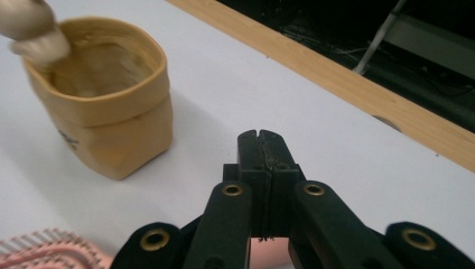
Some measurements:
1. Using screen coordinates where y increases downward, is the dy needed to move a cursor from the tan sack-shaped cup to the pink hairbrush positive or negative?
Positive
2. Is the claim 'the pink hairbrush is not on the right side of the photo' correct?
Yes
